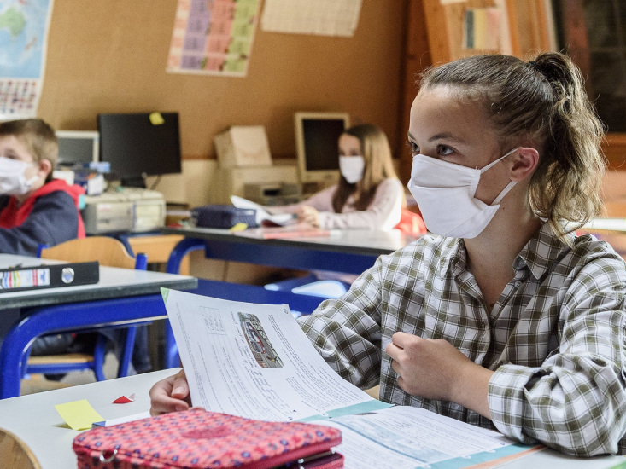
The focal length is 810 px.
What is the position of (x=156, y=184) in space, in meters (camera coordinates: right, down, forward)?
(-0.95, -0.30, 4.97)

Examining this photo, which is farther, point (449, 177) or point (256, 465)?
point (449, 177)

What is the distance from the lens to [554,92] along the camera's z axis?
112 centimetres

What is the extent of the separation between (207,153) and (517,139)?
169 inches

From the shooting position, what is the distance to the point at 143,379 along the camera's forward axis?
120 centimetres

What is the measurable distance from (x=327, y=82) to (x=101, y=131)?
6.07ft

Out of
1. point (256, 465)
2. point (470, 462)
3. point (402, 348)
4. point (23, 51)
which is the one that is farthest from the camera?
point (23, 51)

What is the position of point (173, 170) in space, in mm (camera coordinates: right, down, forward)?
(-834, -381, 4891)

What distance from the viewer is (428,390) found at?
38.8 inches

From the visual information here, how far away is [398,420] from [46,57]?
385cm

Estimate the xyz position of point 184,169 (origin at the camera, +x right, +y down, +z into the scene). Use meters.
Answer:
(-0.80, -0.41, 5.09)

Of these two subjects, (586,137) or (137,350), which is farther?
(137,350)

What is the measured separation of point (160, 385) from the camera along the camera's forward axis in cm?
101

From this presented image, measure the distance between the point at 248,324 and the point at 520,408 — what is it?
39cm

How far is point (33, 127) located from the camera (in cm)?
335

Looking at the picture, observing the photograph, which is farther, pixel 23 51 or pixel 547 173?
pixel 23 51

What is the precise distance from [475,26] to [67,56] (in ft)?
8.19

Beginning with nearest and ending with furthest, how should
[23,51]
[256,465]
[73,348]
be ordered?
[256,465], [73,348], [23,51]

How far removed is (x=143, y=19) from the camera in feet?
15.1

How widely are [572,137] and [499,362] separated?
0.32 m

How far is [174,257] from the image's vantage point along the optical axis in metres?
3.83

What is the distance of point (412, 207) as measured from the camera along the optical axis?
584 cm

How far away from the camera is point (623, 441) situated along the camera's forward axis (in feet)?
3.21
